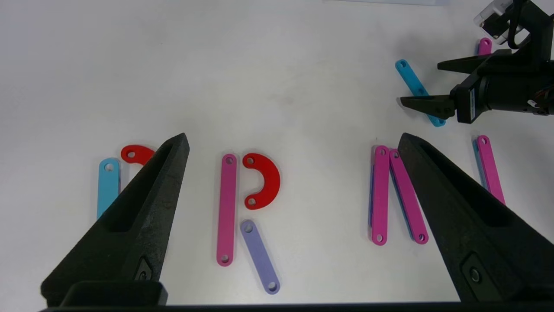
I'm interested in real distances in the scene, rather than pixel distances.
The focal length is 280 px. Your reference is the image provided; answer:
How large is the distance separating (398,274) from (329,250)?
0.097 metres

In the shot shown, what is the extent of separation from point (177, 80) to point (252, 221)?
0.202 metres

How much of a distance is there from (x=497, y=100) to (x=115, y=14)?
492mm

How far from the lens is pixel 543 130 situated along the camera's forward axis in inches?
17.92

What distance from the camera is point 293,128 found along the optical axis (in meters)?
0.372

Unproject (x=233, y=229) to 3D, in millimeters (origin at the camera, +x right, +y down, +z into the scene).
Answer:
(-48, 88, 323)

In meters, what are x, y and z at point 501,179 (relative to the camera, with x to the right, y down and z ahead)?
(0.343, 0.038, 0.417)

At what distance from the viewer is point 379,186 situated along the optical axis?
1.198ft

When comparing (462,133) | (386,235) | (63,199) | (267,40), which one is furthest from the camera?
(462,133)

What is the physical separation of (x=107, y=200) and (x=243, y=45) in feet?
0.849

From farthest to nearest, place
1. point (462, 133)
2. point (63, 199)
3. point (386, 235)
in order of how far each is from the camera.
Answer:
point (462, 133)
point (386, 235)
point (63, 199)

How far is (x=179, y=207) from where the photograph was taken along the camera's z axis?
32.2 cm

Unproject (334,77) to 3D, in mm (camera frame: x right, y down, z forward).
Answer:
(88, -110, 404)

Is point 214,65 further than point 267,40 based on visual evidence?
No

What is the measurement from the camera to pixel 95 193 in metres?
0.309

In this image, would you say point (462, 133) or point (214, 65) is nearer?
point (214, 65)

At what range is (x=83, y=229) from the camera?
29.9 cm

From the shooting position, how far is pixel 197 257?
0.314m

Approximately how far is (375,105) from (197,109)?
251 millimetres

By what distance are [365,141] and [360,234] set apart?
0.126 m

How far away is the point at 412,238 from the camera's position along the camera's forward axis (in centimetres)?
36.8

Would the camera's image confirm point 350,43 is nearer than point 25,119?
No

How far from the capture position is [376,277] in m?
0.348
